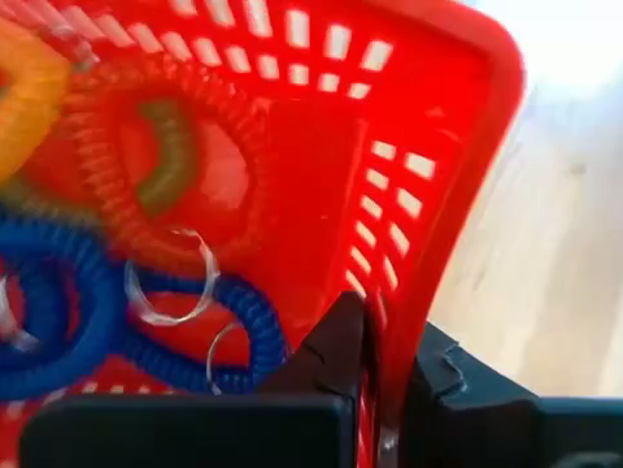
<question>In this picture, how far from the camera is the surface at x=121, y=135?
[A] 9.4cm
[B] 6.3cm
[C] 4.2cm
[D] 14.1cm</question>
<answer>[D] 14.1cm</answer>
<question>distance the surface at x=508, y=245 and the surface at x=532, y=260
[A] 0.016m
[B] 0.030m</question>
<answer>[A] 0.016m</answer>
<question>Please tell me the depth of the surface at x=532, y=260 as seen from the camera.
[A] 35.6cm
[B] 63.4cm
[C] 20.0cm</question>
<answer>[C] 20.0cm</answer>
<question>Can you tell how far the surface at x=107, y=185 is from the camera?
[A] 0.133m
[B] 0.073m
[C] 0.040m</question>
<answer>[A] 0.133m</answer>
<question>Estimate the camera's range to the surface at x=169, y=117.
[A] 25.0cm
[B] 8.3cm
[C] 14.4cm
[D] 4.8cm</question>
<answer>[C] 14.4cm</answer>
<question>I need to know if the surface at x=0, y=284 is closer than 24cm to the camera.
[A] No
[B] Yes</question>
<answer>[B] Yes</answer>
